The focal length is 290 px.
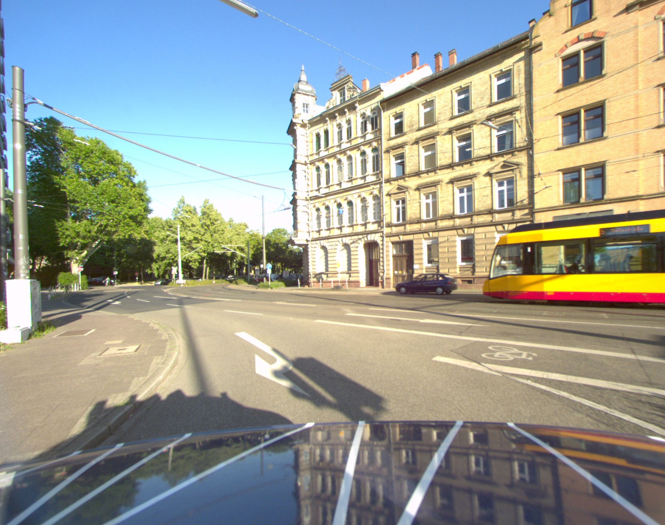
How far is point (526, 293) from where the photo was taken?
10.7m

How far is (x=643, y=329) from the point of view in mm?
6179

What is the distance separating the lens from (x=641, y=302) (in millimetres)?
8332

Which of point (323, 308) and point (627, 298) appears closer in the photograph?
point (627, 298)

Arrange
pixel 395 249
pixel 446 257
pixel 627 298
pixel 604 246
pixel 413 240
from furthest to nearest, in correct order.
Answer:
pixel 395 249
pixel 413 240
pixel 446 257
pixel 604 246
pixel 627 298

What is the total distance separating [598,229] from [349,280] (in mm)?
19241

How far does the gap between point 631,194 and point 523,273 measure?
9.52 m

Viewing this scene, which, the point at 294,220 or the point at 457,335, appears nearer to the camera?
the point at 457,335

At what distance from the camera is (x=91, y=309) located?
1816 centimetres

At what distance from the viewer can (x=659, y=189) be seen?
43.4ft

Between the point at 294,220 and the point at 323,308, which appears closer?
the point at 323,308

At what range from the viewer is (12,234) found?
415 inches

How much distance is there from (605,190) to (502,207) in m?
5.43

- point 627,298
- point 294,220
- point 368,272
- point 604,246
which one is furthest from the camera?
point 294,220

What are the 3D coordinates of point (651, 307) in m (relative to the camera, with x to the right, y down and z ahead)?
(10.66, 1.47, 8.48)

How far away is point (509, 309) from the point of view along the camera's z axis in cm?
1038

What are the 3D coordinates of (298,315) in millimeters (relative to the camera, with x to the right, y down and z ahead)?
(-1274, 2106, 11591)

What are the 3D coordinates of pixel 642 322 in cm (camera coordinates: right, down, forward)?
(862, 165, 707)

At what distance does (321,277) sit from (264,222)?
10775 mm

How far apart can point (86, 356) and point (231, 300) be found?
13324mm

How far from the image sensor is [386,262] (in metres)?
24.2

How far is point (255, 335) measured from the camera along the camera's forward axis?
26.9 ft

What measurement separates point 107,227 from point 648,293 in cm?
6075
